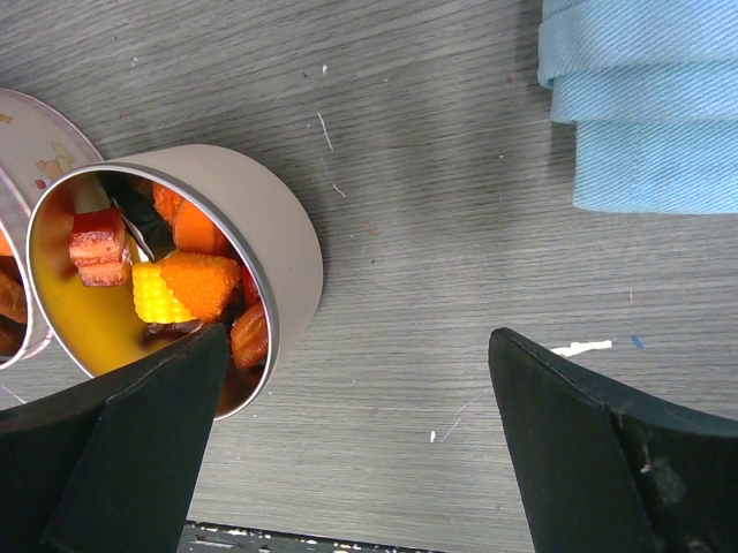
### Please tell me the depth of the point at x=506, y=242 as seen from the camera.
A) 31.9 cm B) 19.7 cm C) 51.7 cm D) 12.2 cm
B) 19.7 cm

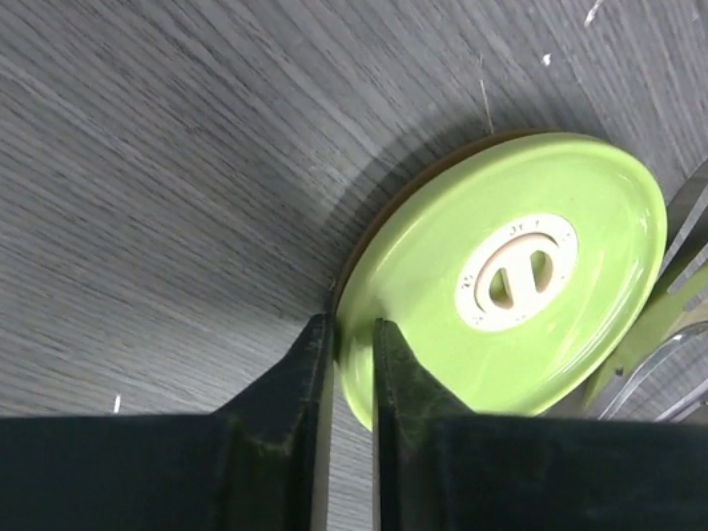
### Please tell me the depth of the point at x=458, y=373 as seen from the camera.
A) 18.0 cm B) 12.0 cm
A) 18.0 cm

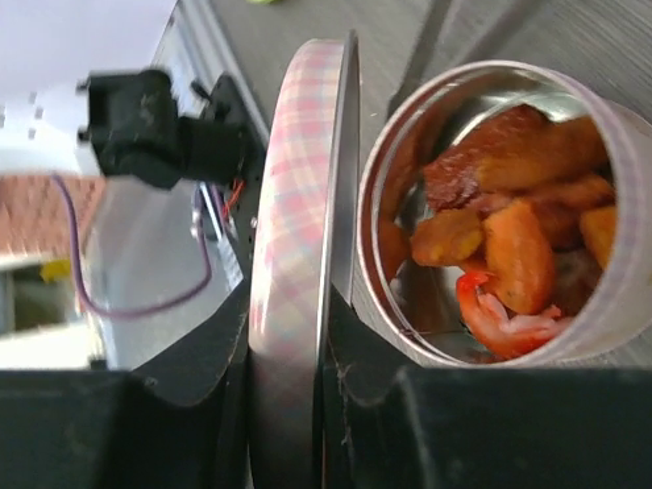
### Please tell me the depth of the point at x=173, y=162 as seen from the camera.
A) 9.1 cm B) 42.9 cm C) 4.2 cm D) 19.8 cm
B) 42.9 cm

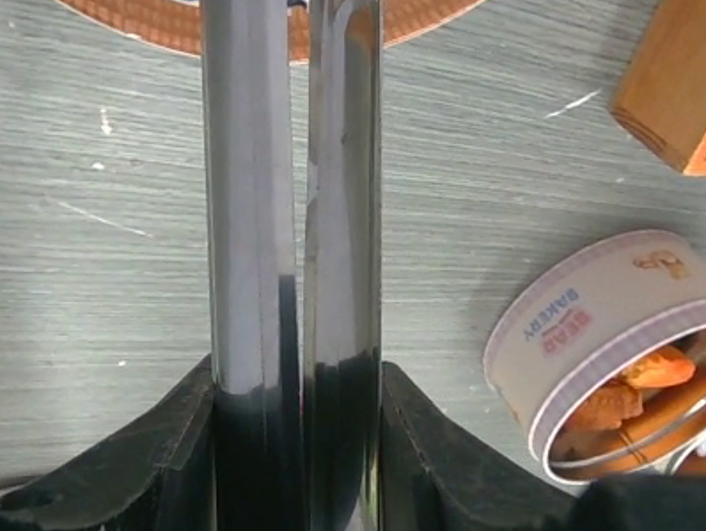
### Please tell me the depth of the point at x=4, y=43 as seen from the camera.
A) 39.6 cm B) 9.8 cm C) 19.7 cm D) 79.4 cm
C) 19.7 cm

